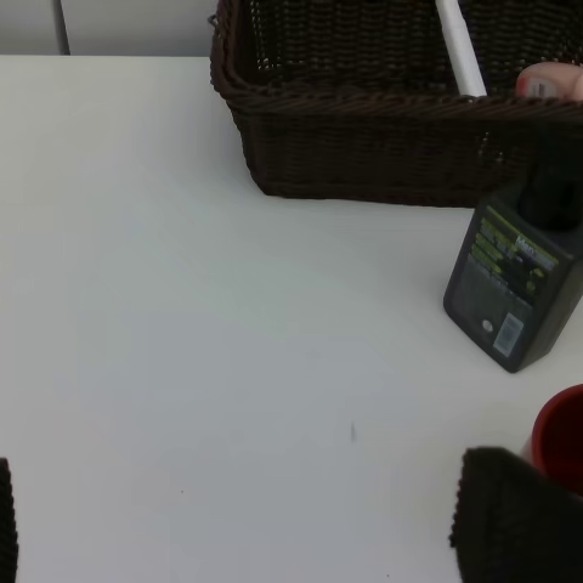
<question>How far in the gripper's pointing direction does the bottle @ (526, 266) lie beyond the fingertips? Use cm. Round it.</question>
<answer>27 centimetres</answer>
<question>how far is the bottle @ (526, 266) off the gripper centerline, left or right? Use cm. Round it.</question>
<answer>17 centimetres to the right</answer>
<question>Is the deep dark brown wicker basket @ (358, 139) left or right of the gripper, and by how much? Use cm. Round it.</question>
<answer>9 centimetres to the right</answer>
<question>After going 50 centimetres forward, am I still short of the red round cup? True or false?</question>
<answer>false</answer>
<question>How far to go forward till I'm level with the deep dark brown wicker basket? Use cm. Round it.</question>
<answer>39 centimetres</answer>
